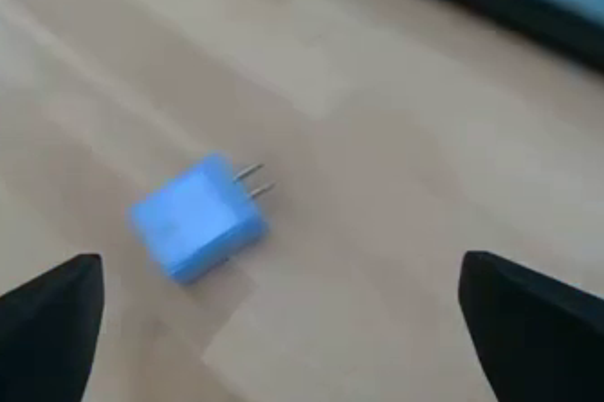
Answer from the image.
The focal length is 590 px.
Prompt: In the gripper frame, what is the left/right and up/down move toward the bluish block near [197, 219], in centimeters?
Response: left 2.9 cm / down 6.6 cm

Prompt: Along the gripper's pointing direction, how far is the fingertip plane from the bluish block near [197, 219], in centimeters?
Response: 17.1 cm

